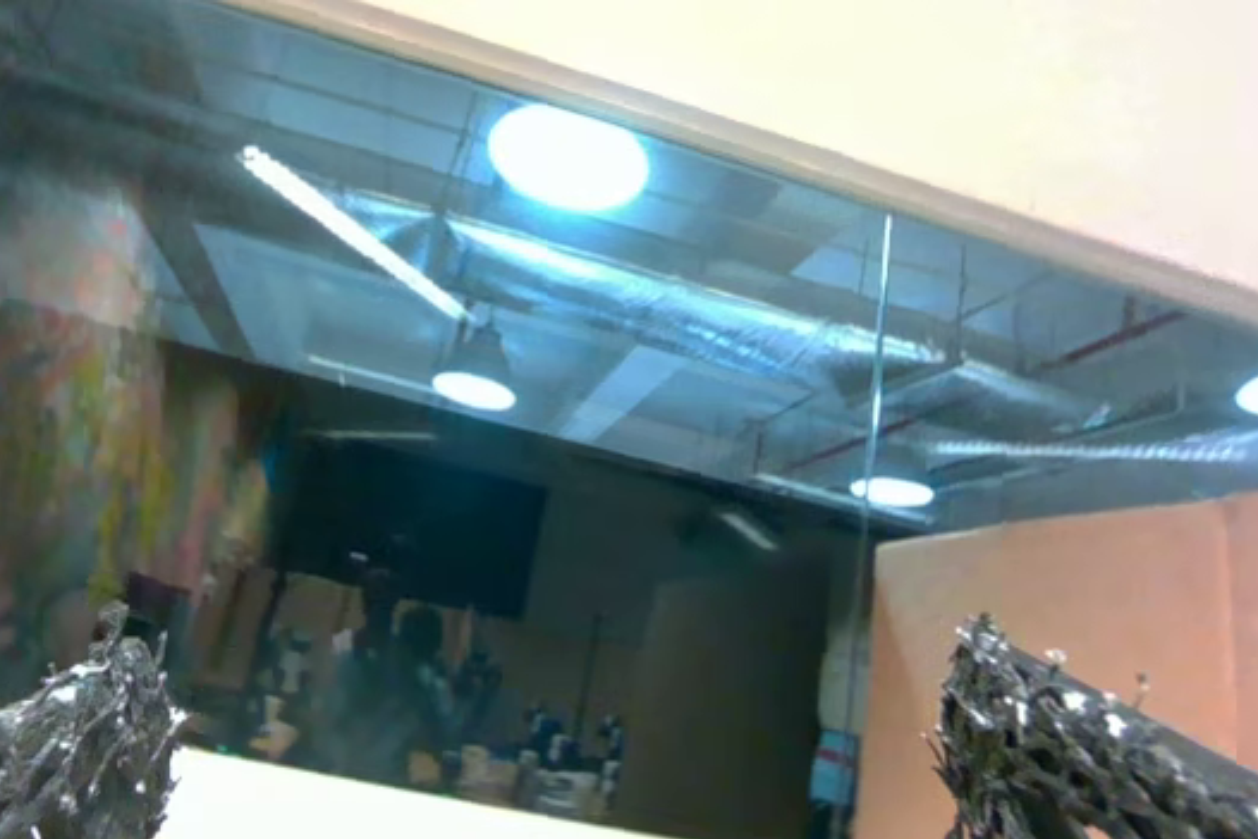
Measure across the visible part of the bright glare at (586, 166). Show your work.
Actual span: about 24.1 cm
Edges: (488, 138), (644, 183)
Span in pixels = sqrt((644 - 488)^2 + (183 - 138)^2) = 162 px
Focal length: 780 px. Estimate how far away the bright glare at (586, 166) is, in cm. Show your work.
Depth = focal length * actual span / span in pixels = 780 * 24.1 / 162 = 116.0 cm
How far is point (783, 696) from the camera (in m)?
0.977
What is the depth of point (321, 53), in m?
1.128
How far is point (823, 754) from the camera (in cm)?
95.2
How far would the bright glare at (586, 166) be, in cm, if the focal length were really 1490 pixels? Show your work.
Depth = focal length * actual span / span in pixels = 1490 * 24.1 / 162 = 221.7 cm
